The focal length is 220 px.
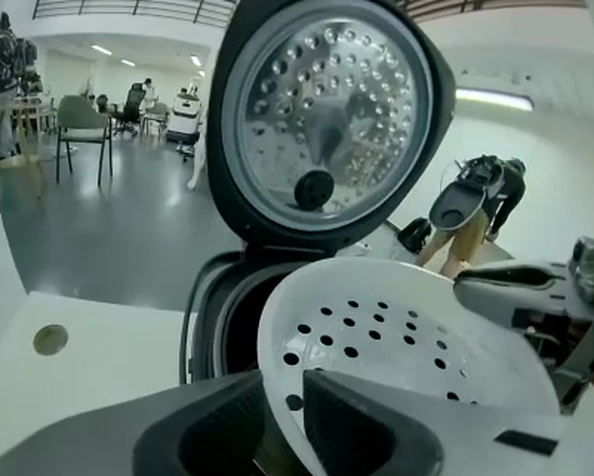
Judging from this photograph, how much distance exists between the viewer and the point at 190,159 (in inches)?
126.23

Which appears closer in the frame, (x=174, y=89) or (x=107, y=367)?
(x=107, y=367)

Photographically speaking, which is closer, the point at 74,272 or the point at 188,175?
the point at 74,272

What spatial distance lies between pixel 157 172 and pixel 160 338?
2.730m

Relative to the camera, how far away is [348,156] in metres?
0.233

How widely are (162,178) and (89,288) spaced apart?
1.738m

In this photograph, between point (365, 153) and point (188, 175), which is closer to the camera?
point (365, 153)

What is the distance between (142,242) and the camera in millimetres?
1339

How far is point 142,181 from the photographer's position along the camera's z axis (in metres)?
2.059

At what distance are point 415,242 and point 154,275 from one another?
317.8cm

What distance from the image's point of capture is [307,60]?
0.519ft

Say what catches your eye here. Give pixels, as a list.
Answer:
- tilted tray [422, 332]

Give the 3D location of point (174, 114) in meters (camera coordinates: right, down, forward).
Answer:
(-2.340, -2.473, 3.768)

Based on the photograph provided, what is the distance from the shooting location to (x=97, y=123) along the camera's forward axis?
1.384 metres

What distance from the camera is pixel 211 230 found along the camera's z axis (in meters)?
1.753

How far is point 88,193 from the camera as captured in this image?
5.022 ft

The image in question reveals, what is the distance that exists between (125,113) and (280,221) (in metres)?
5.085

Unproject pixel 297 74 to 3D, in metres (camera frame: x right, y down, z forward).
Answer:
(0.002, -0.133, 0.164)
